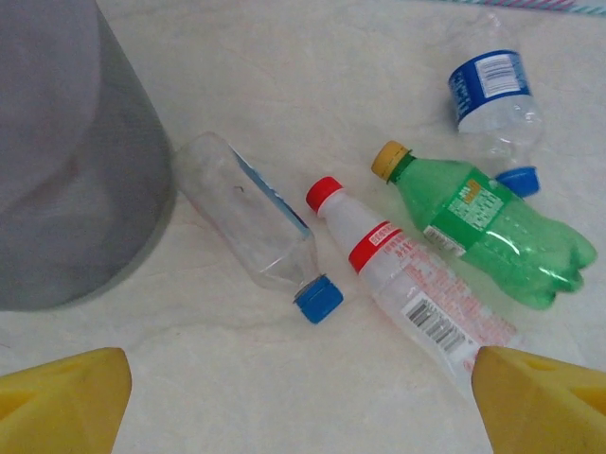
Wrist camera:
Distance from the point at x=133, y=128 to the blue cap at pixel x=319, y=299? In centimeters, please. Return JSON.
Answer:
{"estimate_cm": 16.8}
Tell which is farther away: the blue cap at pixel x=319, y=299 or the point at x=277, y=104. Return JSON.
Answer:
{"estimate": "point at x=277, y=104"}
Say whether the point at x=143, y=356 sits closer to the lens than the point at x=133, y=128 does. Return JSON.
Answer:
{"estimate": false}
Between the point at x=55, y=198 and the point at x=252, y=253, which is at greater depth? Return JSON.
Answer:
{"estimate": "point at x=252, y=253"}
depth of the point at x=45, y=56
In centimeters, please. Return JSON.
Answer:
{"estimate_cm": 15.1}
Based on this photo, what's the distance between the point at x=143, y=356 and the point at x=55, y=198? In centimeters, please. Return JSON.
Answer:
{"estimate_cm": 15.3}
